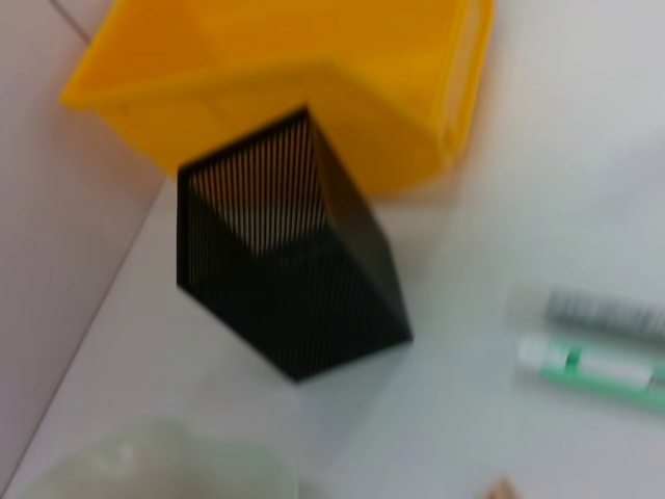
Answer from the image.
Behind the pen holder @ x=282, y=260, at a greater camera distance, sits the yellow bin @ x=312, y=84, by 0.043 m.
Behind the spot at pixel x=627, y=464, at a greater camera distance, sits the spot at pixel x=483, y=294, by 0.061 m.
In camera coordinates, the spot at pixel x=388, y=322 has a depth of 0.297 m.
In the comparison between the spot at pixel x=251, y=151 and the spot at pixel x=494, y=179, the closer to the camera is the spot at pixel x=251, y=151.
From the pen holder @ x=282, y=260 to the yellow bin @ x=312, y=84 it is 0.092 m.
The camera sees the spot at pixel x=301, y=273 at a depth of 0.255 m.
